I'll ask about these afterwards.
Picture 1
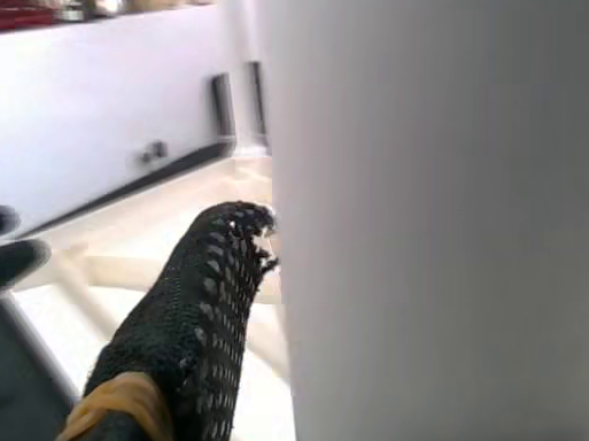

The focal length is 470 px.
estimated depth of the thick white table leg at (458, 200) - 0.044 meters
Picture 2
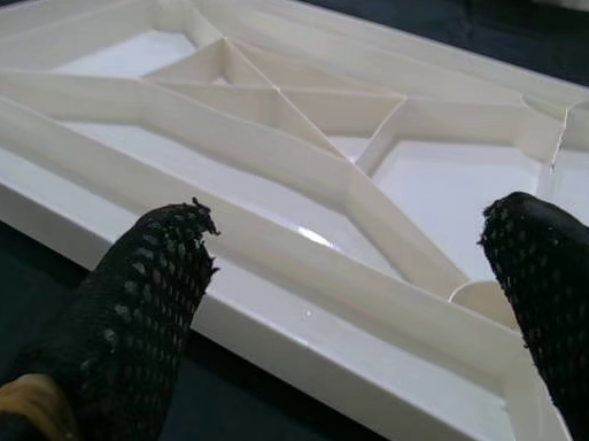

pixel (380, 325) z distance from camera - 0.183 meters
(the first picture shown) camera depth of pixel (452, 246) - 0.047 meters
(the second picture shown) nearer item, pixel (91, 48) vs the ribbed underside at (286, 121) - the ribbed underside at (286, 121)
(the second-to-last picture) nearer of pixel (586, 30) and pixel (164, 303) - pixel (586, 30)
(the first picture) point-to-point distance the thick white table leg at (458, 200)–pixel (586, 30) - 0.017 meters
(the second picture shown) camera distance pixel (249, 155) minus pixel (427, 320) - 0.083 meters
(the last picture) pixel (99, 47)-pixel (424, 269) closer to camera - pixel (424, 269)
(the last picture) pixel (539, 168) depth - 0.297 meters
